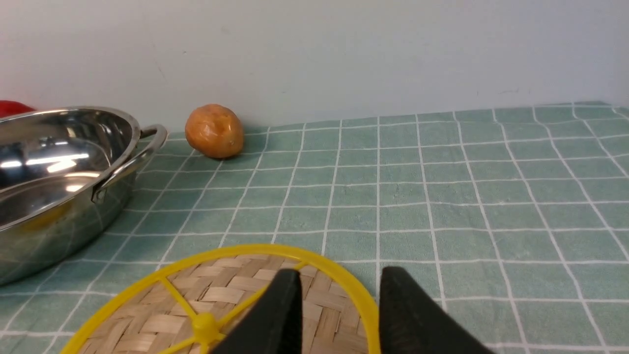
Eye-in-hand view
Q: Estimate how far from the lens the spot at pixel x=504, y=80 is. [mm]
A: 513 mm
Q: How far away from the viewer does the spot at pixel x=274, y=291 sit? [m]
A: 0.10 m
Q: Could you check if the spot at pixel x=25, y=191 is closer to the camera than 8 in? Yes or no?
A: no
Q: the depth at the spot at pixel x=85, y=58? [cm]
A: 56 cm
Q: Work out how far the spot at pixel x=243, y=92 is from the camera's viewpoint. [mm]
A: 559 mm
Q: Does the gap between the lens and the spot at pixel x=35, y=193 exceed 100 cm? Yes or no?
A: no
